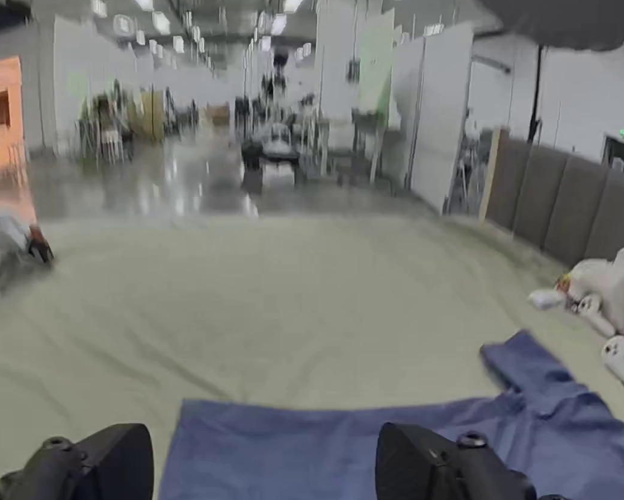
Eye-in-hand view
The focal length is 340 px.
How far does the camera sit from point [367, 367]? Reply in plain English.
The camera is separated from point [367, 367] by 46.1 cm.
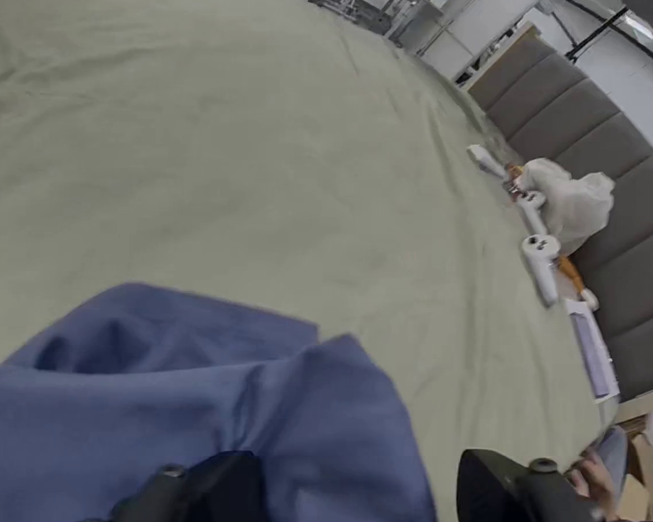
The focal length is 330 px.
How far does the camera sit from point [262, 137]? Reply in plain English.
The camera is separated from point [262, 137] by 28.7 cm.
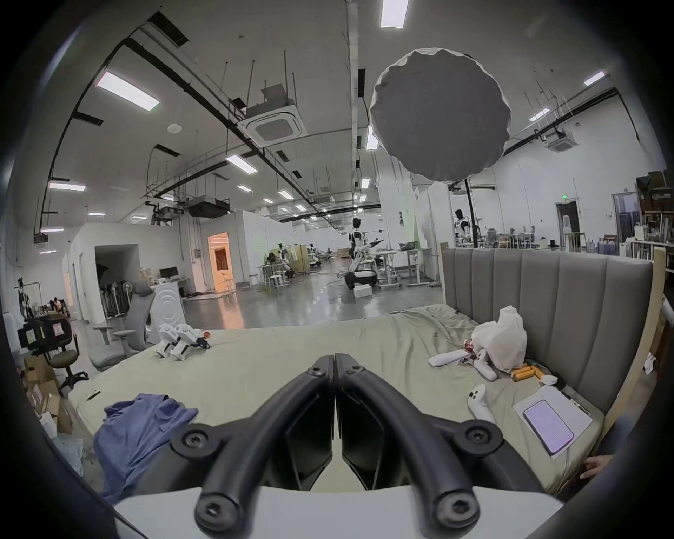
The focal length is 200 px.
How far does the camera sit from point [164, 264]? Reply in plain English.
The camera is separated from point [164, 264] by 577.3 cm.
